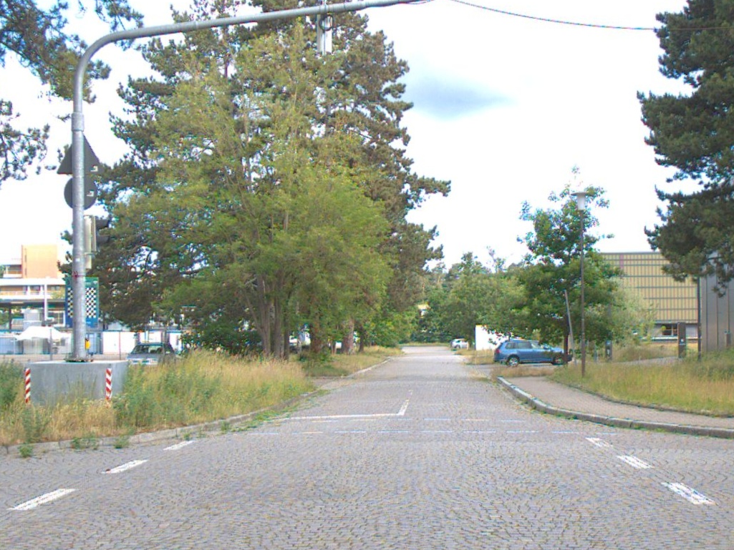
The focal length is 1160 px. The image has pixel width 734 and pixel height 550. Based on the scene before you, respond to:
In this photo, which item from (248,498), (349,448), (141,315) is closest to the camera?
(248,498)

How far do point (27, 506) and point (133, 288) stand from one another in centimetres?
4699

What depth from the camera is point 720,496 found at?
412 inches

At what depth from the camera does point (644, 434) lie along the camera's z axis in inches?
725

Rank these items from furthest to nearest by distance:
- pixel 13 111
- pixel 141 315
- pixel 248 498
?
1. pixel 141 315
2. pixel 13 111
3. pixel 248 498

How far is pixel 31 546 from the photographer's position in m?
8.78

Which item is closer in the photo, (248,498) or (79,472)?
(248,498)

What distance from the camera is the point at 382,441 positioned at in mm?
16922

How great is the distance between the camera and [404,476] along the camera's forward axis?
12.4 meters

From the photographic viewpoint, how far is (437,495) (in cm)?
1093

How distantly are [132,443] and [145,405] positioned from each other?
1.06 m

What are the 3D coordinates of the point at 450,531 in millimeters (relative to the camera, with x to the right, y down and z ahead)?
(633, 1867, 8732)

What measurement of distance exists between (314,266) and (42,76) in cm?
2684

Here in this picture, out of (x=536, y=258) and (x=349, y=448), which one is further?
(x=536, y=258)

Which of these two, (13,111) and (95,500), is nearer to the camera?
(95,500)

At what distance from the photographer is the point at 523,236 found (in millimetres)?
48061

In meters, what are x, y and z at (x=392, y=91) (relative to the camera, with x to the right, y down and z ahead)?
(1.40, -9.75, 64.83)

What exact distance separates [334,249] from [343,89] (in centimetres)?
979

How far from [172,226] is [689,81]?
25.5 m

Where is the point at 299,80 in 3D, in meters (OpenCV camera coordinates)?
(-3.02, -8.31, 52.42)

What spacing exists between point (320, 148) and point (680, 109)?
2337 cm

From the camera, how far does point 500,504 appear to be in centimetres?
1019

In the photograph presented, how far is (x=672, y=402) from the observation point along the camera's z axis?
23.5 meters
